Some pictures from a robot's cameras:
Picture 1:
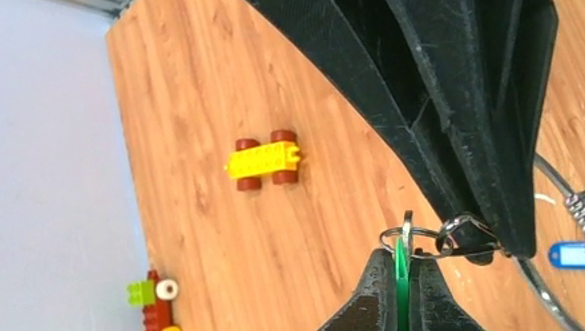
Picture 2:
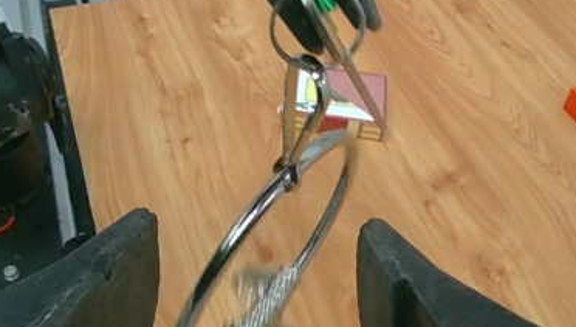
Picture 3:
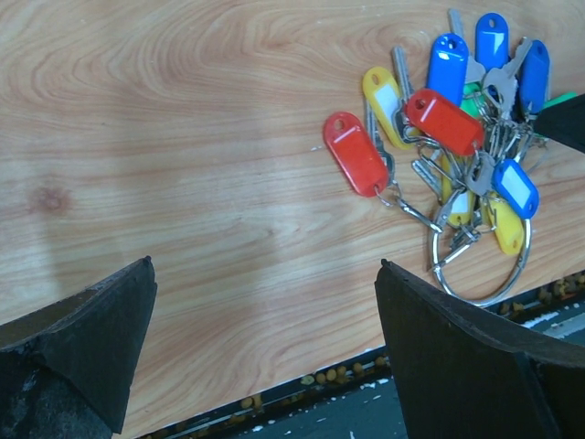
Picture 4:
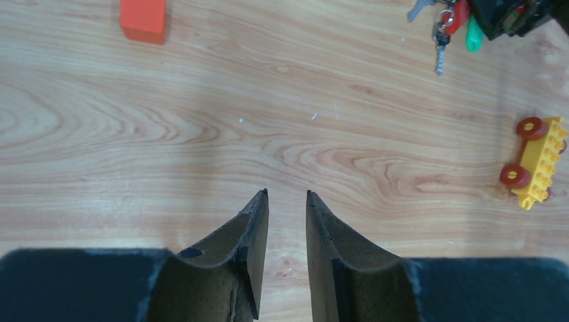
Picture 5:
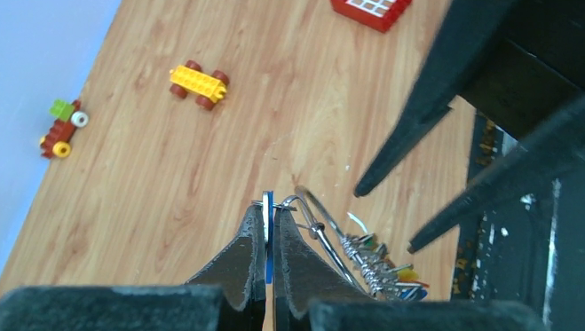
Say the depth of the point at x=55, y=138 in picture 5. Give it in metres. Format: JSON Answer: {"result_m": 0.673}
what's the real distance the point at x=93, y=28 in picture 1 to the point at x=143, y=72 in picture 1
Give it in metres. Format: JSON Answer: {"result_m": 0.153}
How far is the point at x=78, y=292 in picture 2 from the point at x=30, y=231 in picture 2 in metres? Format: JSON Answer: {"result_m": 0.421}
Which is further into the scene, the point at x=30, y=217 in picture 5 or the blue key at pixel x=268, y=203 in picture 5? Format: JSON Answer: {"result": "point at x=30, y=217 in picture 5"}
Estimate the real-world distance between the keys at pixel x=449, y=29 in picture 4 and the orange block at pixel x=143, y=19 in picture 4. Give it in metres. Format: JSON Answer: {"result_m": 0.289}
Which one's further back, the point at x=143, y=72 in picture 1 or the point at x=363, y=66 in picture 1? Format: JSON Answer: {"result": "point at x=143, y=72 in picture 1"}
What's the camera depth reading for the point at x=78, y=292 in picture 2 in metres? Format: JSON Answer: {"result_m": 0.096}
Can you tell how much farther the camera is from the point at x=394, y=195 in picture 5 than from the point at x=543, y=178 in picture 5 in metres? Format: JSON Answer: {"result_m": 0.320}
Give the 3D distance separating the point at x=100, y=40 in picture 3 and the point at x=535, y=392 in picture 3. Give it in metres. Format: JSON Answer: {"result_m": 0.187}
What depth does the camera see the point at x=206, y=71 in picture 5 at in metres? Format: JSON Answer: {"result_m": 0.640}
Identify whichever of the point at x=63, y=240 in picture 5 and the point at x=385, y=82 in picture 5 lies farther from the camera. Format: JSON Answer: {"result": "point at x=63, y=240 in picture 5"}
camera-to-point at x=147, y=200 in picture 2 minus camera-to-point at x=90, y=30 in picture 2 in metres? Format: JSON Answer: {"result_m": -0.130}
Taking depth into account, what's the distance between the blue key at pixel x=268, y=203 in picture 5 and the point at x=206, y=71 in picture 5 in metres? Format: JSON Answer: {"result_m": 0.548}
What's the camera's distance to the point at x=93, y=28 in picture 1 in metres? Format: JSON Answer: {"result_m": 1.032}
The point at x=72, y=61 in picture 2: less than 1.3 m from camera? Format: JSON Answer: {"result": true}
